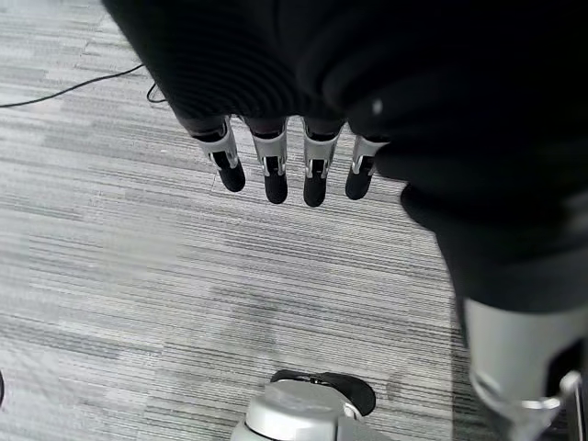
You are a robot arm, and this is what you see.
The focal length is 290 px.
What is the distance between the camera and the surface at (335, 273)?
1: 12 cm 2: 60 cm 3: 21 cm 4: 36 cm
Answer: 2: 60 cm
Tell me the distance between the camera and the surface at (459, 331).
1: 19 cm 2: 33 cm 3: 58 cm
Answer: 3: 58 cm
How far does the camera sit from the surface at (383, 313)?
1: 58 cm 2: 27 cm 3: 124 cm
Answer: 1: 58 cm
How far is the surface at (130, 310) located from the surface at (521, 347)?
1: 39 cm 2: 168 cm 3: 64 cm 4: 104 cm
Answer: 3: 64 cm
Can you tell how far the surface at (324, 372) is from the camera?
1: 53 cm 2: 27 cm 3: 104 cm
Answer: 1: 53 cm
